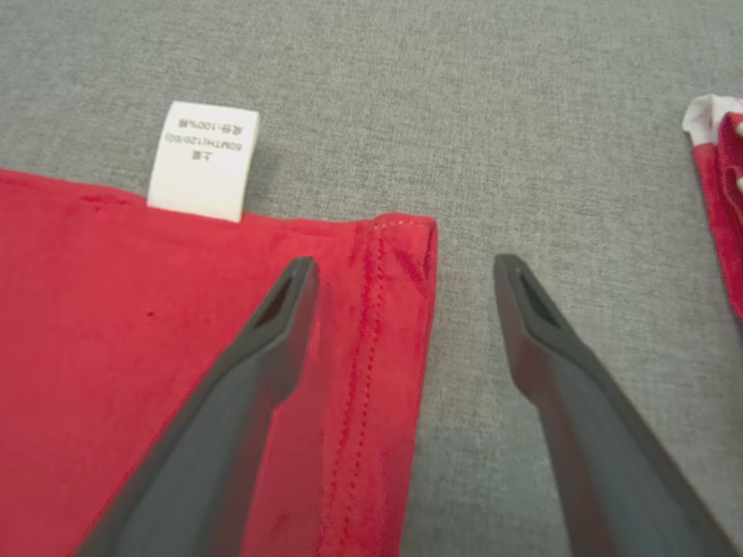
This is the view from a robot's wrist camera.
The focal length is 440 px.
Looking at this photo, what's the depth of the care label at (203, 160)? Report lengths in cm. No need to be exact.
approximately 13 cm
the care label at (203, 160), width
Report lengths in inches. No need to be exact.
approximately 1 in
